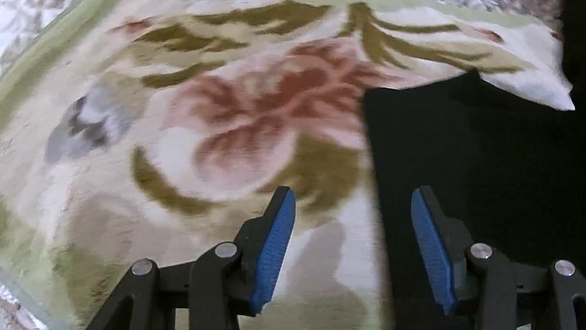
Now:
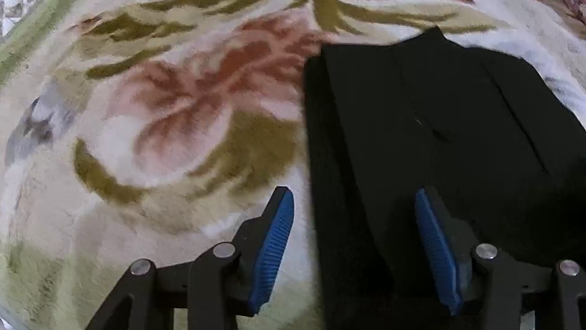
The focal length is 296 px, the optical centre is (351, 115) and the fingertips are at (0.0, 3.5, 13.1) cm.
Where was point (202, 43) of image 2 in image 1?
[256, 62]
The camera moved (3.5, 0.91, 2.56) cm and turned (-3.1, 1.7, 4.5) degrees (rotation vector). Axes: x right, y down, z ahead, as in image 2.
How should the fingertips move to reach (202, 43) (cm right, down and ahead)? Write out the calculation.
In image 1: (256, 62)
Lens distortion: too large to triangulate
Depth ≈ 25.9 cm
Right of the camera ≈ -14.6 cm
Down from the camera ≈ -7.1 cm
From the fingertips = (right, down, depth) - fingertips = (-14.6, -7.1, 25.9) - (0.0, 3.5, 13.1) = (-14.6, -10.6, 12.8) cm
Between the fingers? no
